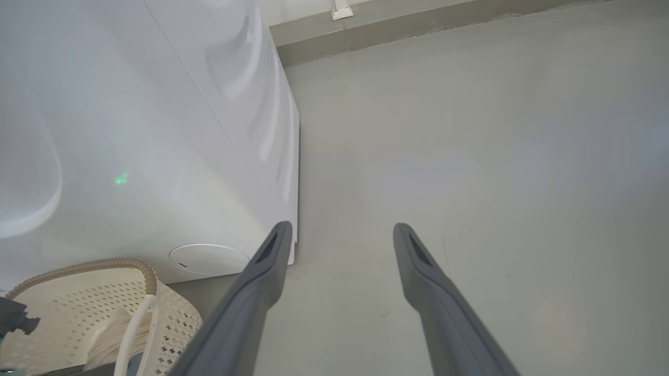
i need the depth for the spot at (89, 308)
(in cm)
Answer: 39.3 cm or so.
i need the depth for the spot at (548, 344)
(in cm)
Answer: 28.5 cm or so.
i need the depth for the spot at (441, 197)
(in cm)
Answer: 43.7 cm or so.
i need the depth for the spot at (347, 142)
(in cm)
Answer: 57.6 cm or so.
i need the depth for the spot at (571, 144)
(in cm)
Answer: 44.3 cm or so.
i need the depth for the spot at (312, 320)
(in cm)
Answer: 35.9 cm or so.
